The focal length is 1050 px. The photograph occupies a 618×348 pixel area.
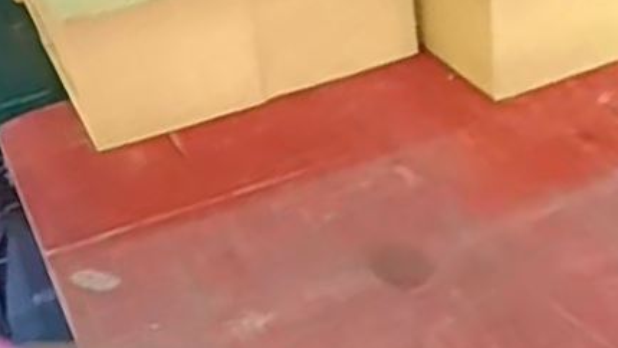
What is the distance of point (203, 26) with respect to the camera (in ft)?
3.032

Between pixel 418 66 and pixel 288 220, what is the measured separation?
0.858 ft

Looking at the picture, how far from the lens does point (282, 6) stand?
3.080ft

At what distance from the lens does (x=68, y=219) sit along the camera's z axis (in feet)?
2.991

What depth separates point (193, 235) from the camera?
31.44 inches

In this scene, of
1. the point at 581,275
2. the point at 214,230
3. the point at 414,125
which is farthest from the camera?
the point at 414,125

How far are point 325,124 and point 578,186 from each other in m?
0.219

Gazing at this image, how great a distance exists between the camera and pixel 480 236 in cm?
76.6

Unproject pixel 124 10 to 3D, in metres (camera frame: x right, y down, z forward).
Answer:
(-0.158, -0.139, 0.885)

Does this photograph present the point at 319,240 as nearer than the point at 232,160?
Yes

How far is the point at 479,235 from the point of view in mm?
767

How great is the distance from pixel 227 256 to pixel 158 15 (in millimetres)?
245

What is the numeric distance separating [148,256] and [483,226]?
0.819 feet

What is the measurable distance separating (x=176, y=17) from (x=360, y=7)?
0.171 m

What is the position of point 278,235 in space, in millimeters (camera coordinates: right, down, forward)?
(-23, 45, 785)

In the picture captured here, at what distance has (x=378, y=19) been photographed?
0.968 metres

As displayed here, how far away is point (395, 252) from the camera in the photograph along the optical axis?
0.763 m

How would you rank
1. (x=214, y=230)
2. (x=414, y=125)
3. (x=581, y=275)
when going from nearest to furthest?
(x=581, y=275)
(x=214, y=230)
(x=414, y=125)

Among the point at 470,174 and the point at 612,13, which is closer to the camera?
the point at 470,174

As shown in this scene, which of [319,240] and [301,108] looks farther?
[301,108]

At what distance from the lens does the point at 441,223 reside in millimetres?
781

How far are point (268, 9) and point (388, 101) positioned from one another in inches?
5.36

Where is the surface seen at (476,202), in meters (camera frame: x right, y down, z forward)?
(0.125, 0.021, 0.797)
